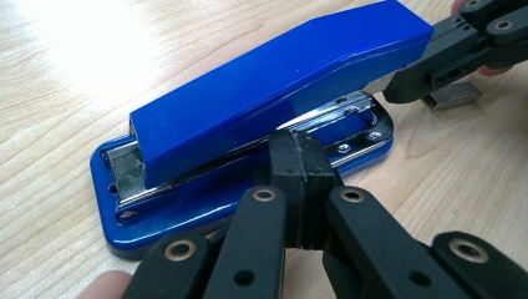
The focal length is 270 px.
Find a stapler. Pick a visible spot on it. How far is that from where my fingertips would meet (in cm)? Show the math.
Where the fingertips would meet: pixel (288, 154), depth ≈ 11.2 cm
Stapler: pixel (173, 171), depth ≈ 8.5 cm
Forward = object depth − fingertip depth = 8.5 − 11.2 = -2.7 cm
Right of the fingertips ≈ -3.8 cm
Down from the fingertips ≈ 0.5 cm
Straight-line distance = √(forward² + right² + down²) = √((-2.7)² + (-3.8)² + 0.5²) = 4.7 cm
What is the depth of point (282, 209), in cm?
5.6
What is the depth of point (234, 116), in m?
0.082
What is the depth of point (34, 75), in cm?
14.0
